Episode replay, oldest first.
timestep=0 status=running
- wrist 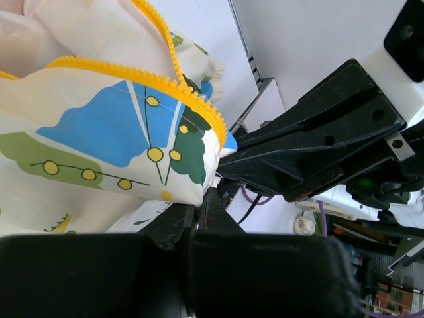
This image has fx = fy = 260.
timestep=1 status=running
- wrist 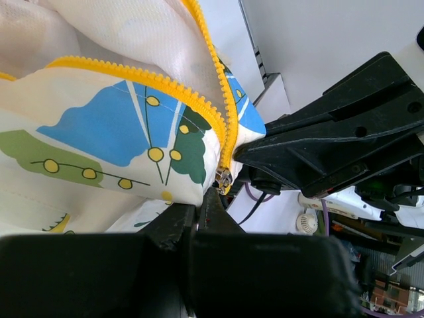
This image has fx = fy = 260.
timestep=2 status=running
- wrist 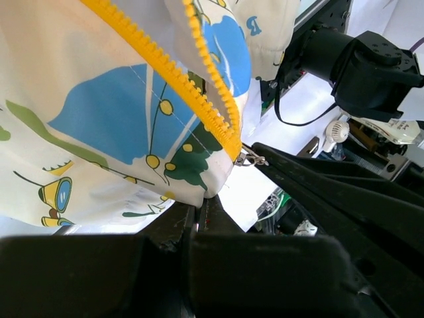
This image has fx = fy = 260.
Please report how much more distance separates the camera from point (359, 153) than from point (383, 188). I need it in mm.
3586 mm
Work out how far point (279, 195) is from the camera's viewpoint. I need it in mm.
768 mm
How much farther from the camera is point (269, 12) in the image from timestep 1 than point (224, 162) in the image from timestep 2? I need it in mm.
476 mm
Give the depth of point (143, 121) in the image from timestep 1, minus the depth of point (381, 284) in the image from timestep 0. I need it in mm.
-3456 mm
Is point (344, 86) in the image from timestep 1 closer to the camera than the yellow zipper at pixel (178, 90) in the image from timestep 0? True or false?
false
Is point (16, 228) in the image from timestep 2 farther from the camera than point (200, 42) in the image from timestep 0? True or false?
false
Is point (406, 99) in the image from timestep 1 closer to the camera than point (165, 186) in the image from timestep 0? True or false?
false
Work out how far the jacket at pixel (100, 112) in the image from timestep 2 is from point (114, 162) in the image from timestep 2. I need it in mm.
20 mm
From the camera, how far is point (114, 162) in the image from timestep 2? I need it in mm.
103 mm
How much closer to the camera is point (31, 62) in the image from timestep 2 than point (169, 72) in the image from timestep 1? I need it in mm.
56 mm
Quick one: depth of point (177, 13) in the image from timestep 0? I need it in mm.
424 mm
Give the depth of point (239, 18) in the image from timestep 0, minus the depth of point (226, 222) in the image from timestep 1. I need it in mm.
525 mm
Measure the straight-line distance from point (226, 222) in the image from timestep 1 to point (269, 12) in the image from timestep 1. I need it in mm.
622 mm
